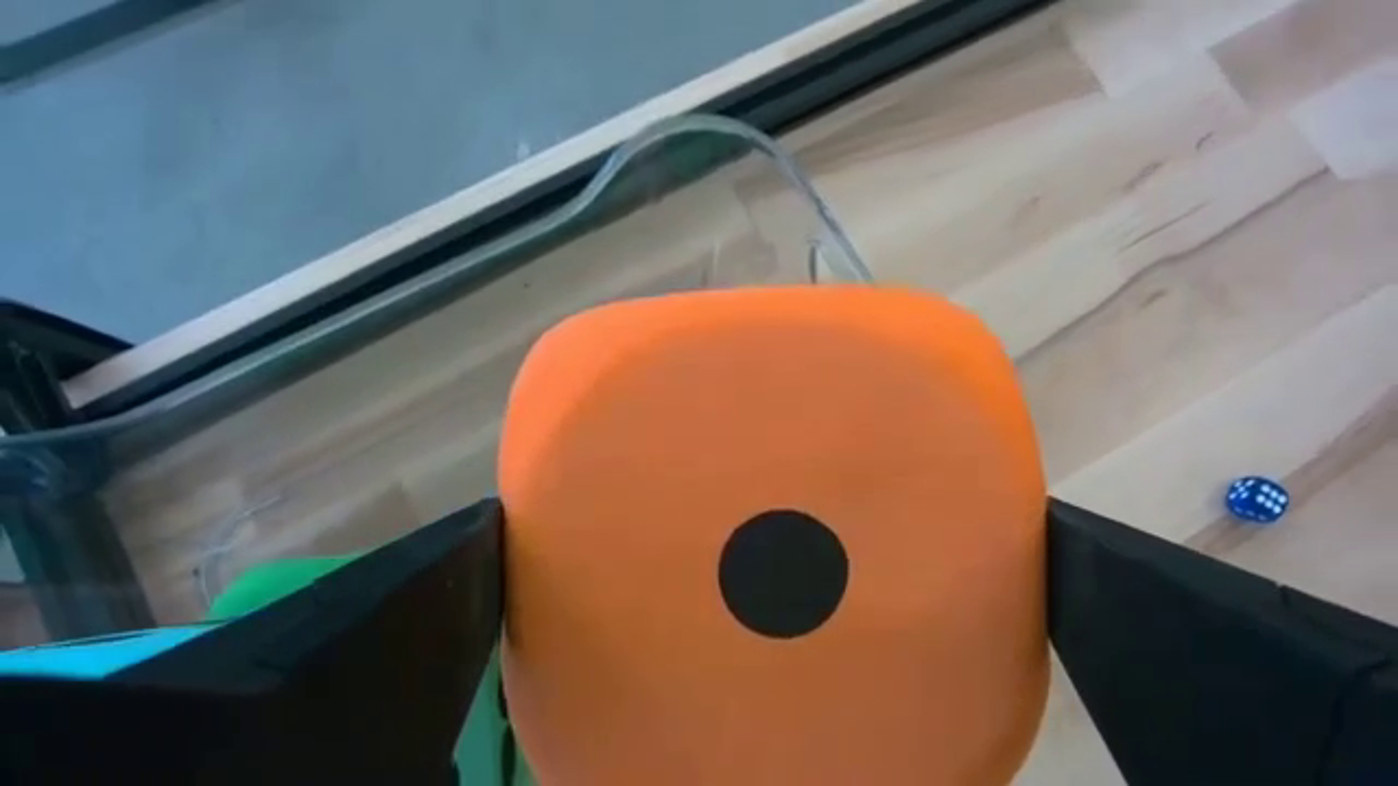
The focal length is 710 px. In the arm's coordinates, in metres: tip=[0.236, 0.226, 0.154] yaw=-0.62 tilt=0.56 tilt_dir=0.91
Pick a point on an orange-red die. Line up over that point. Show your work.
Orange-red die: pixel (763, 570)
Where the gripper would land: (770, 522)
Offset right in the image: about -0.003 m
Offset up in the image: about -0.007 m
Image right, in the arm's axes = (cos(yaw), sin(yaw)) = (cos(-0.62), sin(-0.62)) = (0.814, -0.581)
Image up, in the arm's axes = (-sin(yaw), cos(yaw)) = (0.581, 0.814)
Move = offset right * image right + offset up * image up = -0.003 * (0.814, -0.581) + (-0.007) * (0.581, 0.814) = (-0.007, -0.004) m
Goal = tip + move = (0.236, 0.226) + (-0.007, -0.004) = (0.229, 0.222) m
Length of the move = sqrt((-0.007)^2 + (-0.004)^2) = 0.008 m
Lined up before the move (within 0.02 m)? 0.008 < 0.02, so yes
